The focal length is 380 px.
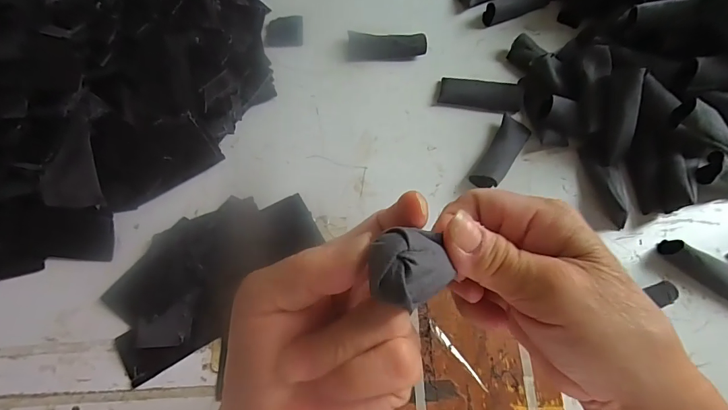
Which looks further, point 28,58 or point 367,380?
point 28,58

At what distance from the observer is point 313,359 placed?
143 millimetres

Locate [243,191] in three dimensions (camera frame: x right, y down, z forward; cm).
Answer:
(-14.2, -1.6, 45.5)

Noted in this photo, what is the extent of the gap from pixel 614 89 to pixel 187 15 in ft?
1.764

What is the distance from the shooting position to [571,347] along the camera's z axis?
146 mm

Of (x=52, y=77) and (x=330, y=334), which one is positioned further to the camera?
(x=52, y=77)

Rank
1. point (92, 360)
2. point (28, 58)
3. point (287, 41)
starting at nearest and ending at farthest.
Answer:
1. point (92, 360)
2. point (28, 58)
3. point (287, 41)

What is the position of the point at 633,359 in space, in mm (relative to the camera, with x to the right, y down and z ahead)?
(99, 57, 141)

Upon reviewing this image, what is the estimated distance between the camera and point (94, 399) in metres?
0.370

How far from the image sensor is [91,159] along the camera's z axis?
432 mm

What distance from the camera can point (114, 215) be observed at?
0.426 m

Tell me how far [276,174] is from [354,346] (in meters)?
0.352

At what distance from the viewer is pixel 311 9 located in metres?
0.589

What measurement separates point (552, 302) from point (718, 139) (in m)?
0.445

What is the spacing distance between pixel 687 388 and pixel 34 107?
0.583m

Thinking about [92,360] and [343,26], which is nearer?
[92,360]

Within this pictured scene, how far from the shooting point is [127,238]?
0.431m

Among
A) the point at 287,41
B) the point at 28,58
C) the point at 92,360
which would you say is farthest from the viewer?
the point at 287,41

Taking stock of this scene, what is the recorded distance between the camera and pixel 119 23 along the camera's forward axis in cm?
47.4

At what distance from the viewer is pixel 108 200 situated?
1.401ft

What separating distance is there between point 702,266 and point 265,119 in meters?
0.522

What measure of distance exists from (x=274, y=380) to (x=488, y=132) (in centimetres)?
43.2

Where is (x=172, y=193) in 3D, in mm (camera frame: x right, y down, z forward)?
(-223, -14, 448)
